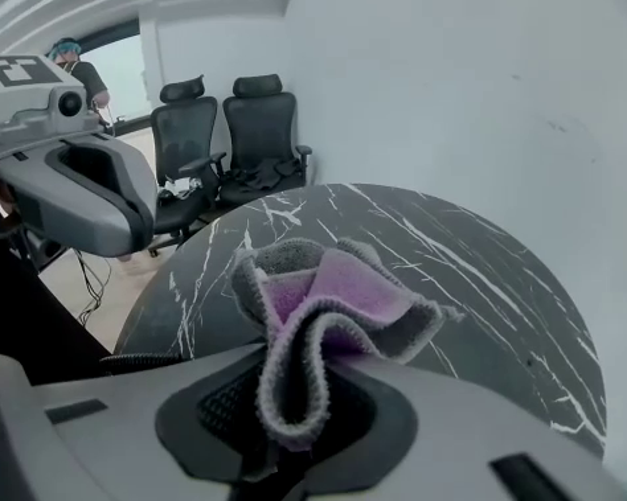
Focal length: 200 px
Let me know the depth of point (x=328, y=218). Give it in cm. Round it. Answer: 40 cm.
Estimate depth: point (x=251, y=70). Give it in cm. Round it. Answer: 111 cm.
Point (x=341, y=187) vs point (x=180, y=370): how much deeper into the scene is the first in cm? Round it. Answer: 46 cm.
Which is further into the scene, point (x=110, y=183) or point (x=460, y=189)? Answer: Point (x=460, y=189).
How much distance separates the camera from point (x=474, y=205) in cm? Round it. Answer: 49 cm.
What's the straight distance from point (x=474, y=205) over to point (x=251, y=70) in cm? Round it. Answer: 160 cm.
